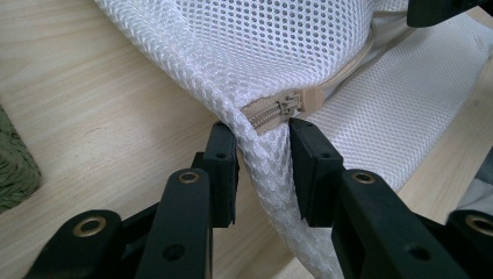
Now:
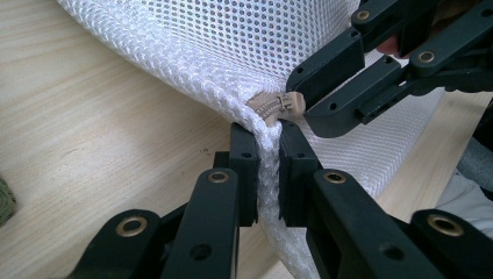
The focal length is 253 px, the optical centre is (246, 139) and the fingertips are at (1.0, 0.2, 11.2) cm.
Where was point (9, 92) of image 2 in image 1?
[36, 69]
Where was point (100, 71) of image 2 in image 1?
[123, 52]
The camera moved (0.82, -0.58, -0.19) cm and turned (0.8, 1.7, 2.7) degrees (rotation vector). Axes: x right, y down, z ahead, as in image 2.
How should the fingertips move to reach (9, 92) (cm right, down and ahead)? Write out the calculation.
In image 1: (36, 69)
Lens distortion: small
Corrected for the turn = (36, 69) rotated by (-0.8, -1.7, -2.7) degrees = (21, 81)
Disparity in x = 21 - 9 = 12 px
Pixels from centre = 21 - 246 = -225 px
Depth = (focal length * move right - pixels from centre * move ahead) / disparity = (253 * 0.82 - (-225) * (-0.19)) / 12 = (207.46 - 42.75) / 12 = 164.71 / 12 = 13.7 cm
Right of the camera = (x - centre x) * depth / focal length = (9 - 246) * 13.7 / 253 = -12.8 cm
Down from the camera = (y - centre y) * depth / focal length = (92 - 139) * 13.7 / 253 = -2.5 cm
From the fingertips = (right, down, depth) - fingertips = (-12.8, -2.5, 13.7) - (1.0, 0.2, 11.2) = (-13.8, -2.7, 2.5) cm
Between the fingers? no
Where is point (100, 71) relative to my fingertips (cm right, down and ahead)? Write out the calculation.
In image 1: (123, 52)
Lens distortion: small, but there's too little parallax to triangulate reliably
Estimated depth ~ 16.5 cm
Right of the camera = (x - centre x) * depth / focal length = (100 - 246) * 16.5 / 253 = -9.5 cm
Down from the camera = (y - centre y) * depth / focal length = (71 - 139) * 16.5 / 253 = -4.4 cm
From the fingertips = (right, down, depth) - fingertips = (-9.5, -4.4, 16.5) - (1.0, 0.2, 11.2) = (-10.5, -4.6, 5.3) cm
Between the fingers? no
